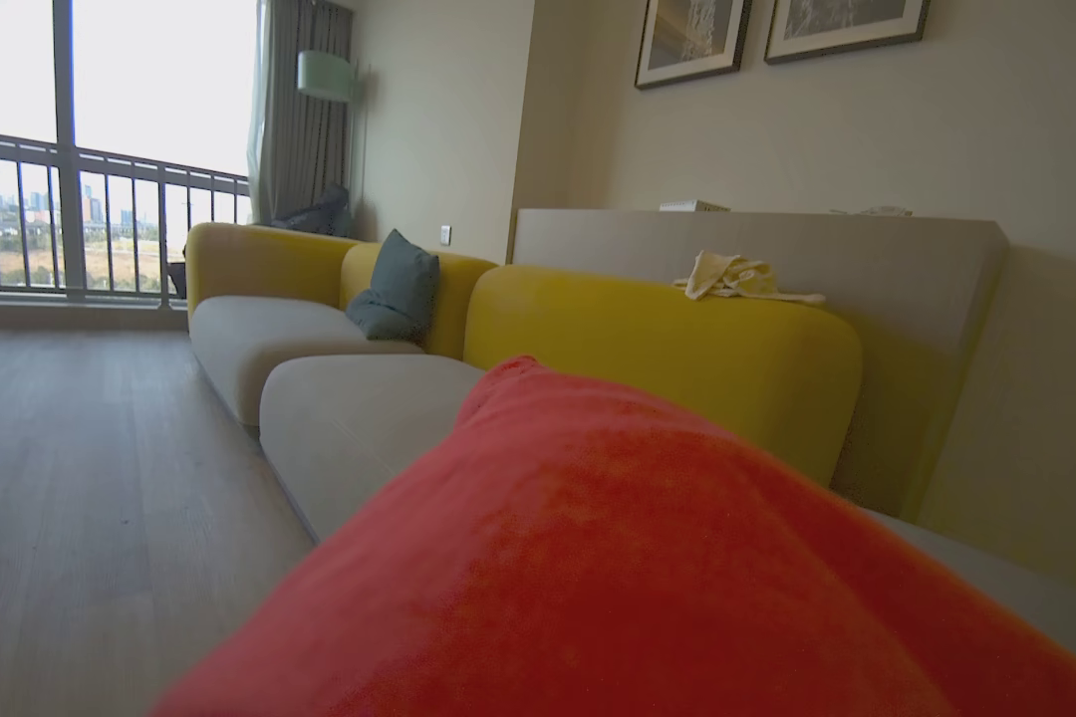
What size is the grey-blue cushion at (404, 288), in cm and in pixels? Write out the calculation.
True span ≈ 32.5 cm
Opposite edges: (375, 339), (426, 252)
Span in pixels = √((426 - 375)² + (339 - 252)²) = 101 px
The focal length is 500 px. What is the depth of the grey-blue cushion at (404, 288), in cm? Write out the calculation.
Depth = focal length × true span / span in pixels = 500 × 32.5 / 101 = 160.9 cm
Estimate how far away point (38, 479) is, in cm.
117.0
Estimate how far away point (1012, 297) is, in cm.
102.2
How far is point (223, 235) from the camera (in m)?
2.16
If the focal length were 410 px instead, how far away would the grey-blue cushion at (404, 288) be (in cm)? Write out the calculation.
Depth = focal length × true span / span in pixels = 410 × 32.5 / 101 = 131.9 cm
